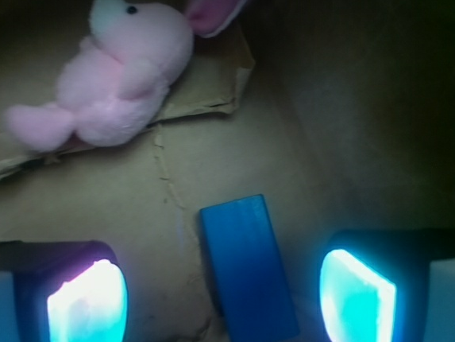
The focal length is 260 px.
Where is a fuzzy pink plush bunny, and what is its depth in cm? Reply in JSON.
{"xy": [119, 74], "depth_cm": 9.7}
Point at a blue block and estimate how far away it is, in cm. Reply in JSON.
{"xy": [248, 270], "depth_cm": 11.6}
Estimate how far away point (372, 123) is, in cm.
10.4
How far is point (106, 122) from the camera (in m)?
0.098
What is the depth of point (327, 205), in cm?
13.1
